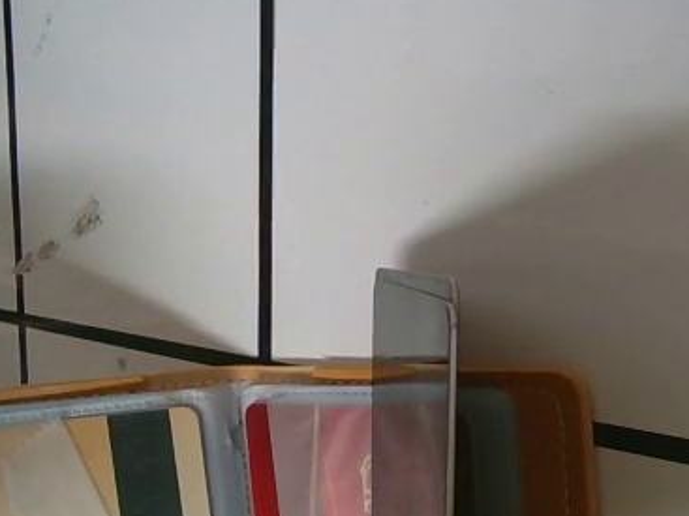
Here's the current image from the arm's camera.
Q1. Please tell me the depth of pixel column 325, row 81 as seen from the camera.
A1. Somewhere near 148 millimetres.

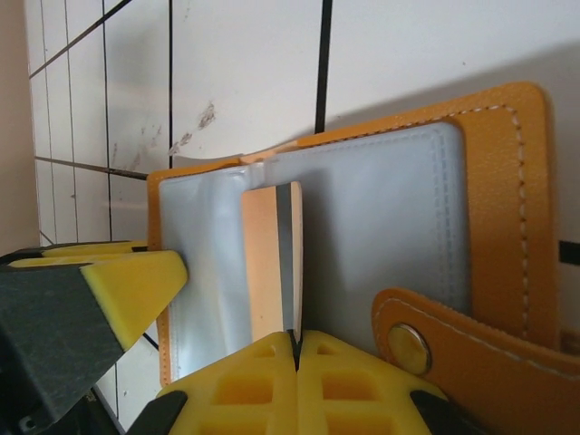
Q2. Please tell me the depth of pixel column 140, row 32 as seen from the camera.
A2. Somewhere near 194 millimetres.

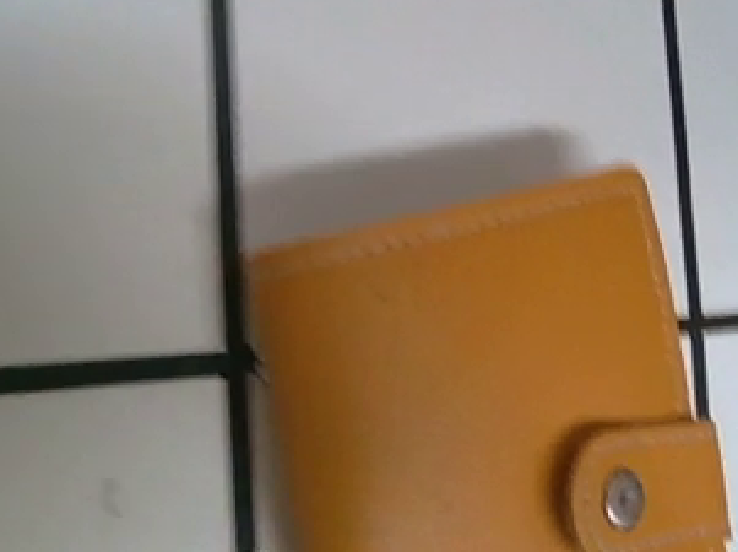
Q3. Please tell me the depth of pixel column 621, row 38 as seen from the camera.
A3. Somewhere near 192 millimetres.

